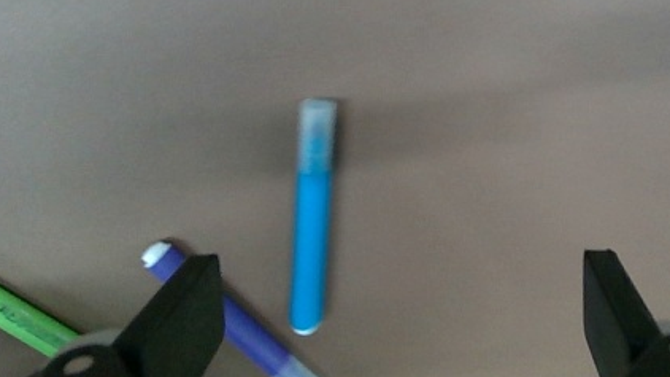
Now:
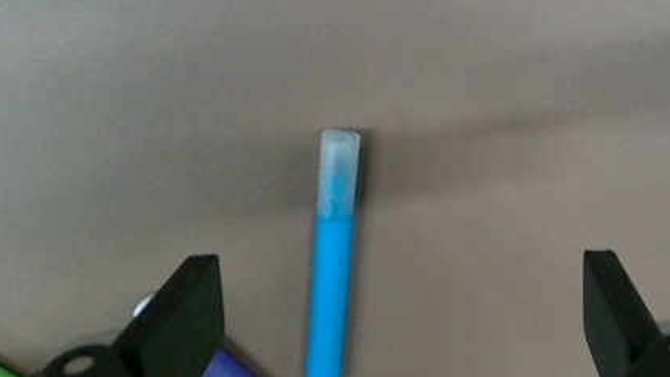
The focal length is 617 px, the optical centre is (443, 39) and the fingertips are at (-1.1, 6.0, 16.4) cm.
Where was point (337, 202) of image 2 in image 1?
[316, 162]
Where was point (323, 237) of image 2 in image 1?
[303, 192]
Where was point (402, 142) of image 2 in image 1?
[385, 108]
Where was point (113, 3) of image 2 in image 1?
out of view
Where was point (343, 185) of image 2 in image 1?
[320, 147]
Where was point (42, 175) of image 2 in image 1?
[61, 138]
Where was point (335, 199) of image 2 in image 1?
[314, 159]
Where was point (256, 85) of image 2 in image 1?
[248, 59]
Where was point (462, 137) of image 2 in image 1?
[444, 103]
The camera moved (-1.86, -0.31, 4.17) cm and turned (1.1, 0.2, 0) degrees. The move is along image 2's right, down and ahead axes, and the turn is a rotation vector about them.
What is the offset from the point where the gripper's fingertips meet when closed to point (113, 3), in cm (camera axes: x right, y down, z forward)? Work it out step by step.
Match in image 1: out of view, so can't triangulate
Depth ≈ 24.1 cm
Right of the camera = (x - centre x) · depth / focal length = (113 - 443) · 24.1 / 617 = -12.9 cm
Down from the camera = (y - centre y) · depth / focal length = (3 - 39) · 24.1 / 617 = -1.4 cm
Offset = (right, down, depth) - fingertips = (-12.9, -1.4, 24.1) - (-1.1, 6.0, 16.4) = (-11.8, -7.4, 7.7) cm
Between the fingers? no
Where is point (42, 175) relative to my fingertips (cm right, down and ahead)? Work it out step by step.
Match in image 1: (61, 138)
Lens distortion: small
Corrected for the turn = (61, 138) rotated by (-1.1, -0.2, 0) degrees = (57, 150)
Shift in y = 150 - 175 = -25 px
Pixels from centre = 150 - 39 = 111 px
Depth = (focal length · move down - pixels from centre · move ahead) / shift = (617 · (-0.31) - 111 · 4.17) / (-25) = (-191.27 - 462.87) / (-25) = -654.14 / (-25) = 26.2 cm
Right of the camera ≈ -17.3 cm
Down from the camera ≈ 5.9 cm
Offset = (right, down, depth) - fingertips = (-17.3, 5.9, 26.2) - (-1.1, 6.0, 16.4) = (-16.2, -0.1, 9.8) cm
Between the fingers? no
